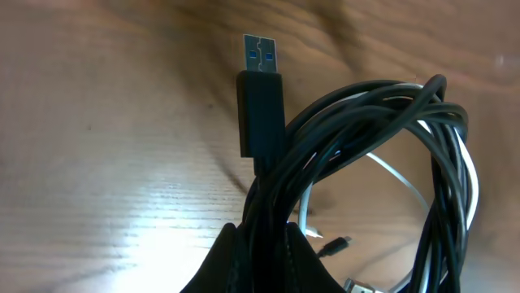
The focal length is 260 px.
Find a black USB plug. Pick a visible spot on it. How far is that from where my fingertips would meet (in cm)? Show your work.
Where the fingertips would meet: pixel (259, 240), depth ≈ 9.5 cm
Black USB plug: pixel (258, 80), depth ≈ 9.5 cm
Ahead = object depth − fingertip depth = 9.5 − 9.5 = 0.0 cm
Right of the fingertips ≈ 0.0 cm
Down from the fingertips ≈ -5.7 cm
Straight-line distance = √(ahead² + right² + down²) = √(0.0² + 0.0² + (-5.7)²) = 5.7 cm
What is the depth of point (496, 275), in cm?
39.2
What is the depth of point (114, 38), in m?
0.187
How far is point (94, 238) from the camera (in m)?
0.204
